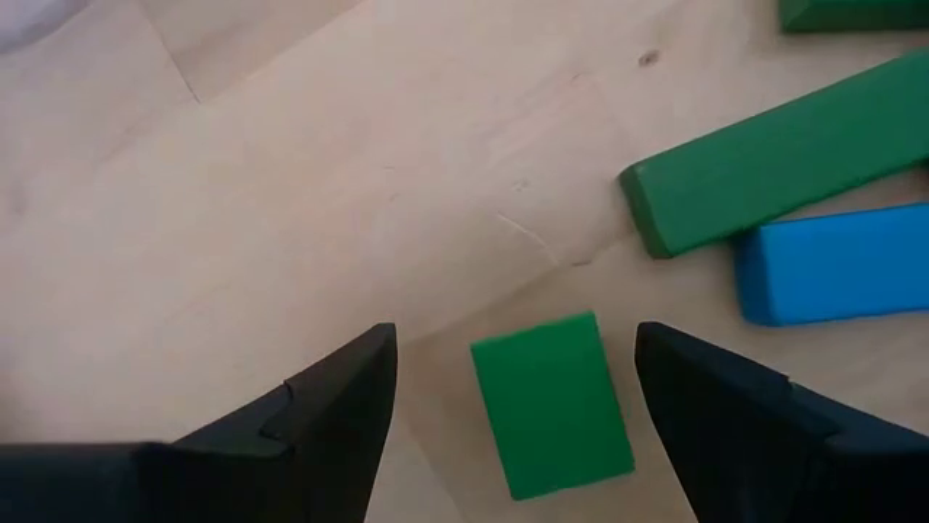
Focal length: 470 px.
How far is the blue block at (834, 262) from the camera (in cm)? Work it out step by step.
Actual size ≈ 2.4 cm
Edges: (829, 217), (841, 318)
Apparent size = √((841 − 829)² + (318 − 217)²) = 102 px
Depth = focal length × actual size ÷ apparent size = 470 × 2.4 ÷ 102 = 11.1 cm
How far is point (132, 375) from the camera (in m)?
0.137
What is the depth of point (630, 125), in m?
0.125
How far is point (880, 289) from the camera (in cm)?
10.7
